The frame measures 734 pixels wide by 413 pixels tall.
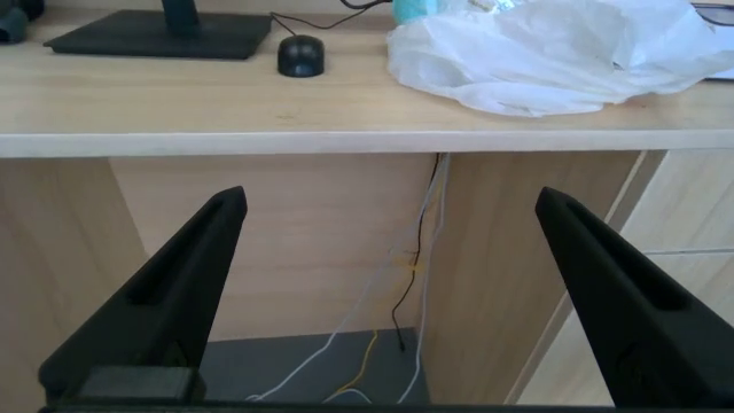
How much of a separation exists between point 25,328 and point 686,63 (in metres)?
0.888

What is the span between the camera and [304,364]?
1135 millimetres

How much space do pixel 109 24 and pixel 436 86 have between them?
45.3cm

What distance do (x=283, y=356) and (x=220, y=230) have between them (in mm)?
1152

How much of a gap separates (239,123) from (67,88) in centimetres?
19.2

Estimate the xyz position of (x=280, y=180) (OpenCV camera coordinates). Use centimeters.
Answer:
(-19.1, -7.5, 84.6)

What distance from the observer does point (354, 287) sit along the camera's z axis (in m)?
1.098

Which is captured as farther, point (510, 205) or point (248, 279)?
point (248, 279)

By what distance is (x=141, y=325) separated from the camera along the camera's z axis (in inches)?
2.89

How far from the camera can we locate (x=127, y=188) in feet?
2.693

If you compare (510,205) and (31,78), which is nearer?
(31,78)

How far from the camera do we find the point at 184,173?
0.812m

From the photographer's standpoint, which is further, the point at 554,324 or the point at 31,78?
the point at 554,324

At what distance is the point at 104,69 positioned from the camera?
39.6cm

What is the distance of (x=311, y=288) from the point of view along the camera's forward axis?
1.090 m

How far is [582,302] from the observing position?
104mm

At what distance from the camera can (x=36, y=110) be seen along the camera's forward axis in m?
0.313

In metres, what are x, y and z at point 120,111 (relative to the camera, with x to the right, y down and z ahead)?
(-0.210, -0.088, 0.316)

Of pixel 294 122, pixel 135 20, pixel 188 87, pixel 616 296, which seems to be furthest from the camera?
pixel 135 20

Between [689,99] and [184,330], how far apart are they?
0.518 metres

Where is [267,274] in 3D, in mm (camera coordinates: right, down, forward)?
(-271, 172, 1039)

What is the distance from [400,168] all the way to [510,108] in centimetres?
52.1

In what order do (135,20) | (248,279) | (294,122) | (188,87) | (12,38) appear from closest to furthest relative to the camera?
(294,122)
(188,87)
(12,38)
(135,20)
(248,279)
